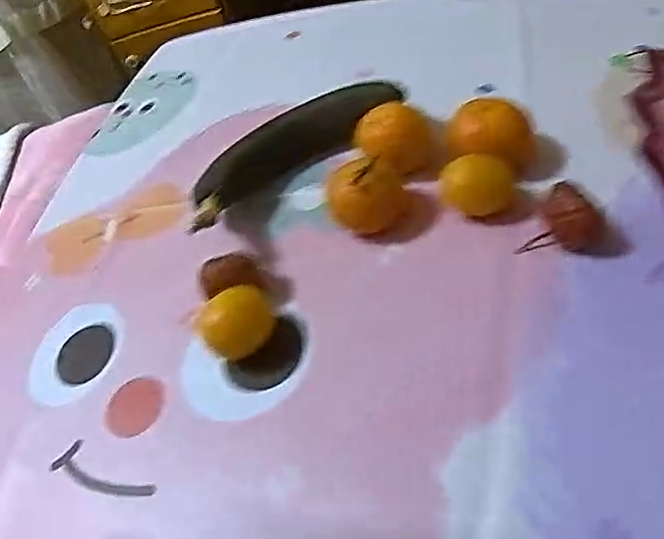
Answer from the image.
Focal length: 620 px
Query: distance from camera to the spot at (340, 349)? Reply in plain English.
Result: About 0.272 m.
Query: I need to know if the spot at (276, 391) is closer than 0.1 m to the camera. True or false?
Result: False.
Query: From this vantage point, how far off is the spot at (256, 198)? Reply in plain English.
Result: About 0.363 m.
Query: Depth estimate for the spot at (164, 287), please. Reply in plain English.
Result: Around 0.335 m.
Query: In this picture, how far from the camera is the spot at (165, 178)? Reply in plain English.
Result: Close to 0.410 m.
